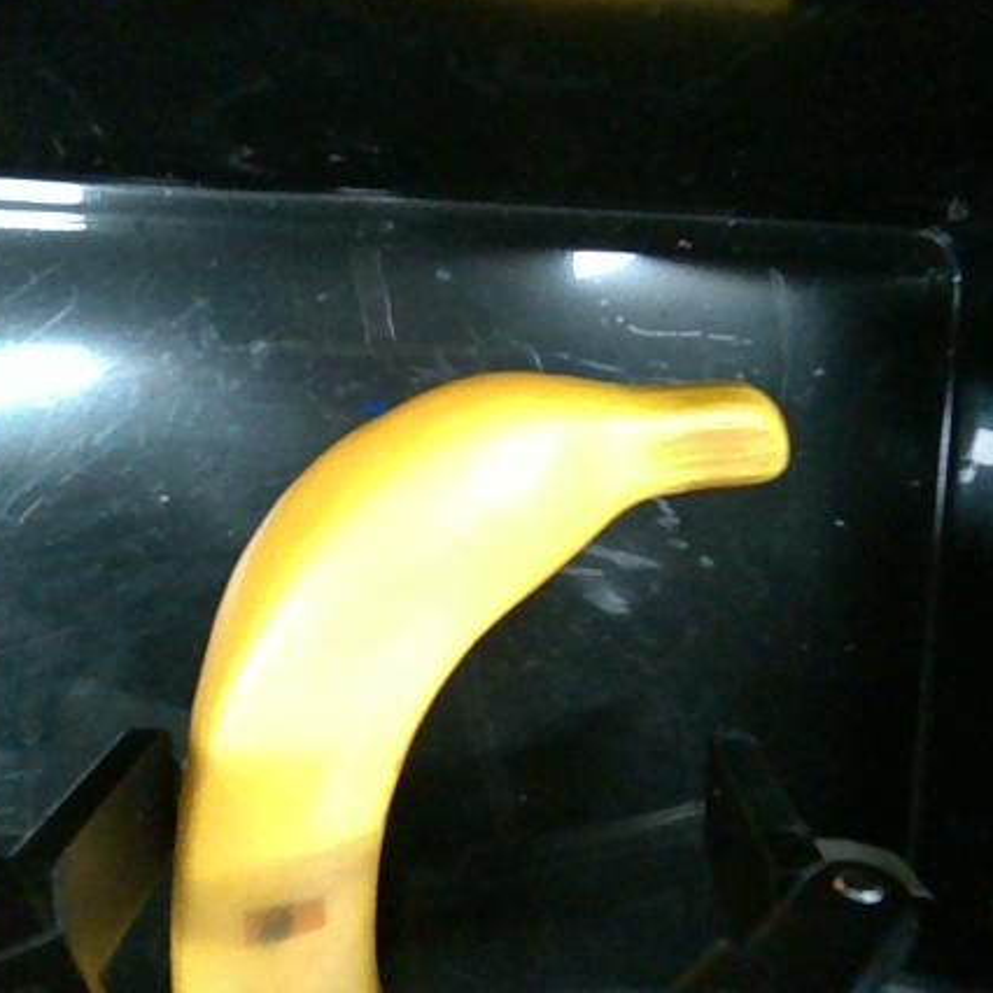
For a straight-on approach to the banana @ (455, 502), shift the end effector 0.4 centimeters right and 5.5 centimeters up.
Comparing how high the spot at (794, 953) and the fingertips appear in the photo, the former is lower.
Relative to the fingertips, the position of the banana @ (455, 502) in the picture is higher.
